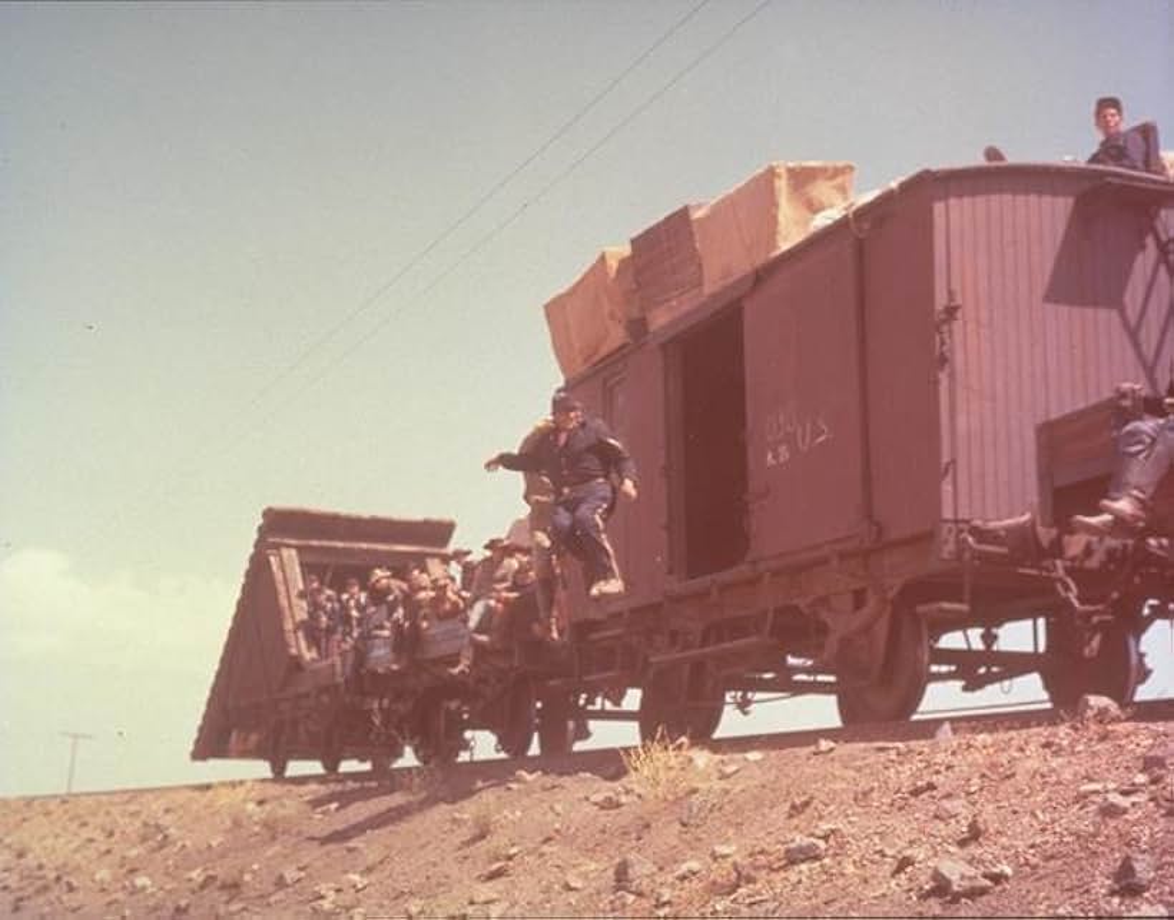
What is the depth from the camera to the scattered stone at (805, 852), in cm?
568.8
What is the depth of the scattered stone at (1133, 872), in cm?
453.5
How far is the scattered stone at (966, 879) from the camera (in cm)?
486.7
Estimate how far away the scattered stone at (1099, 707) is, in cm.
705.5
